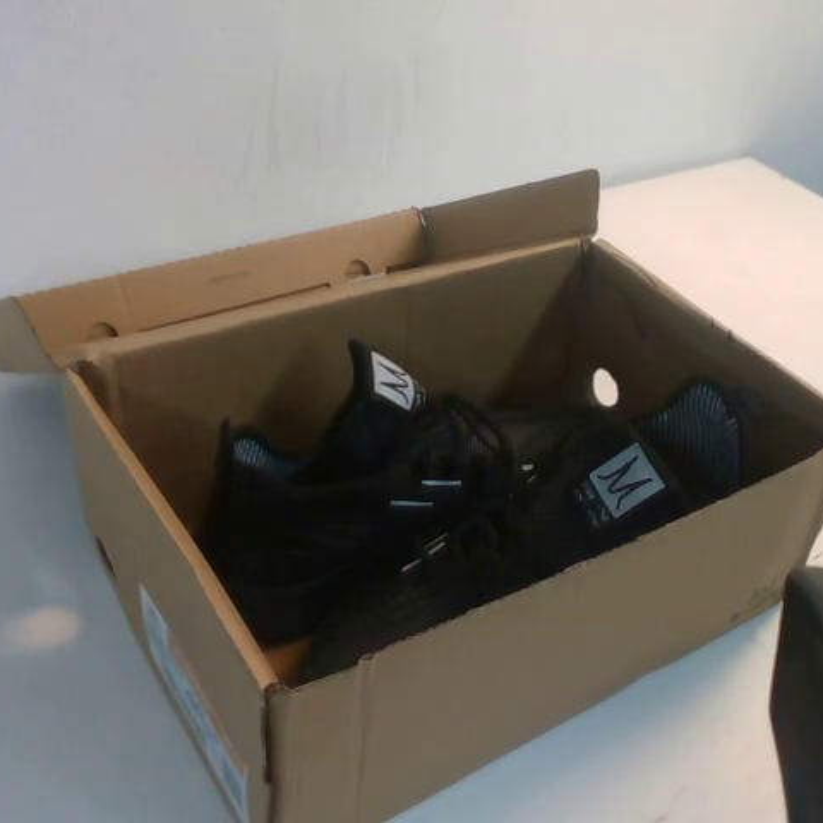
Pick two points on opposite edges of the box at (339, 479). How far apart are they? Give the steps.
Actual size ≈ 34.2 cm
Endpoints: (119, 595), (684, 300)
Size in pixels = √((684 − 119)² + (595 − 300)²) = 637 px
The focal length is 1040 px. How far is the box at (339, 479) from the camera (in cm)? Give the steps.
Distance = focal length × actual size ÷ size in pixels = 1040 × 34.2 ÷ 637 = 55.8 cm
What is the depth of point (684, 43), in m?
0.956
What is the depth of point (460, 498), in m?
0.550
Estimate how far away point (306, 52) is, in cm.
76.0
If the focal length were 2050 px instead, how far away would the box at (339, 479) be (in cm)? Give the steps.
Distance = focal length × actual size ÷ size in pixels = 2050 × 34.2 ÷ 637 = 110.1 cm
